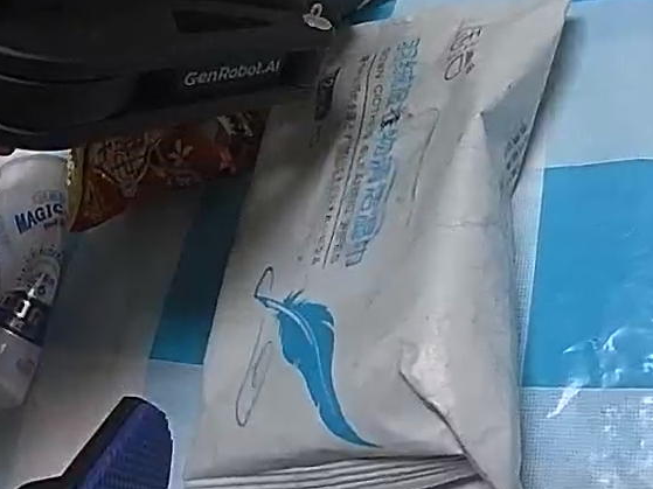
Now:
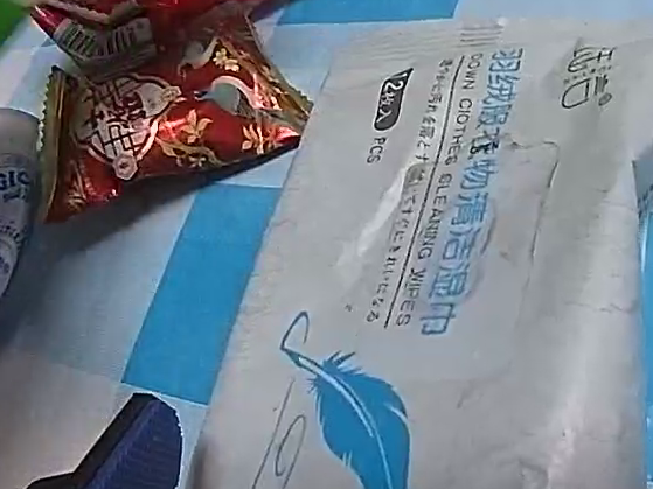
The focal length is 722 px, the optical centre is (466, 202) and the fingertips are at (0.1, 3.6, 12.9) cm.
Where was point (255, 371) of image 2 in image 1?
[237, 319]
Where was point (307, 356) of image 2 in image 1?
[272, 298]
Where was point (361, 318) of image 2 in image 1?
[307, 264]
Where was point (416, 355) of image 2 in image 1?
[342, 281]
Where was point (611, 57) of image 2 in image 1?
[480, 33]
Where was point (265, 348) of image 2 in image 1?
[244, 300]
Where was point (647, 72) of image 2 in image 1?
[506, 40]
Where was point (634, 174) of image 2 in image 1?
[484, 122]
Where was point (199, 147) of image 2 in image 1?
[184, 169]
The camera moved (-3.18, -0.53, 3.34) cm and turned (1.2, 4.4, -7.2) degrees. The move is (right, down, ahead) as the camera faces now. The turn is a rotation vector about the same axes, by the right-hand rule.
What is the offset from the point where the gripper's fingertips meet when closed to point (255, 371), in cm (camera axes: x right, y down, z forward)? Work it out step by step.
Same point in image 1: (237, 319)
Lens distortion: significant, but it mostly cancels in the depth
Without the rotation = (237, 319) rotated by (-1.2, -4.4, 7.2) degrees = (159, 304)
Shift in x = 159 - 255 = -96 px
Pixels from centre = 159 - 466 = -307 px
Depth = (focal length * move right - pixels from centre * move ahead) / shift = (722 * (-3.18) - (-307) * 3.34) / (-96) = (-2295.96 - (-1025.38)) / (-96) = -1270.58 / (-96) = 13.2 cm
Right of the camera: about -4.1 cm
Down from the camera: about 3.3 cm
Offset = (right, down, depth) - fingertips = (-4.1, 3.3, 13.2) - (0.1, 3.6, 12.9) = (-4.2, -0.3, 0.3) cm
Would the fingertips close on that exact spot? maybe
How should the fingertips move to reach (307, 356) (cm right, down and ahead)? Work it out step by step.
Same point in image 1: (272, 298)
Lens distortion: small
Without the rotation = (272, 298) rotated by (-1.2, -4.4, 7.2) degrees = (199, 287)
Shift in x = 199 - 307 = -108 px
Pixels from centre = 199 - 466 = -267 px
Depth = (focal length * move right - pixels from centre * move ahead) / shift = (722 * (-3.18) - (-267) * 3.34) / (-108) = (-2295.96 - (-891.78)) / (-108) = -1404.18 / (-108) = 13.0 cm
Right of the camera: about -3.0 cm
Down from the camera: about 2.9 cm
Offset = (right, down, depth) - fingertips = (-3.0, 2.9, 13.0) - (0.1, 3.6, 12.9) = (-3.1, -0.7, 0.1) cm
Would the fingertips close on that exact spot? maybe
